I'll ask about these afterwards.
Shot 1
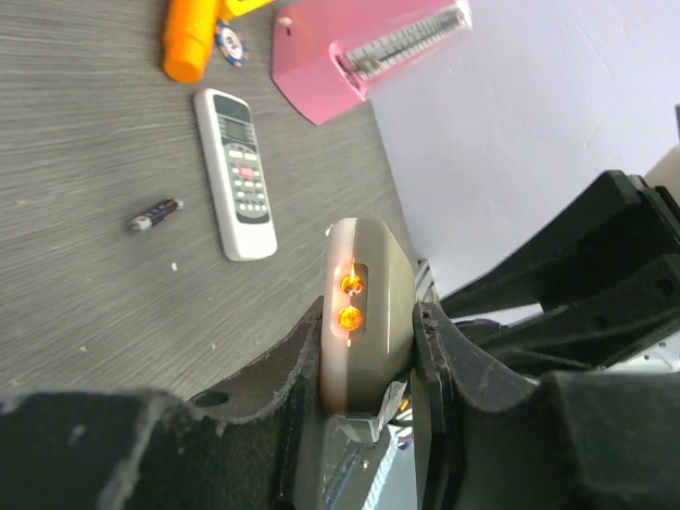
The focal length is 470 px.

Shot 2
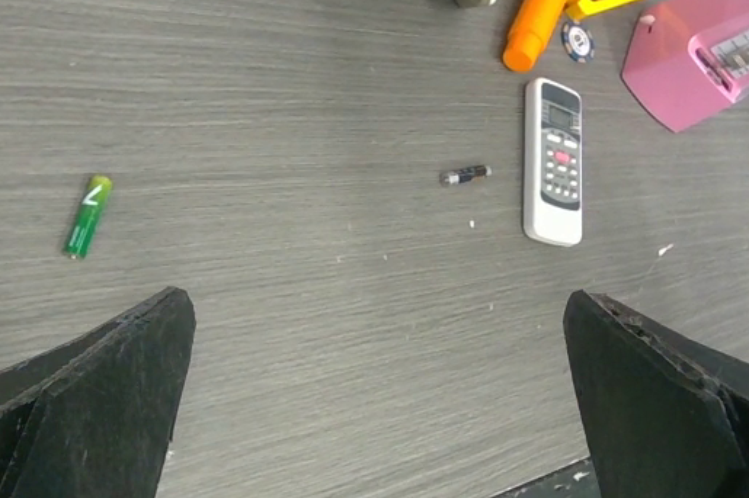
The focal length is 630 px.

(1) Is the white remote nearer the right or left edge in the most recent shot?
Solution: right
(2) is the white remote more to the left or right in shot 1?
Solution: left
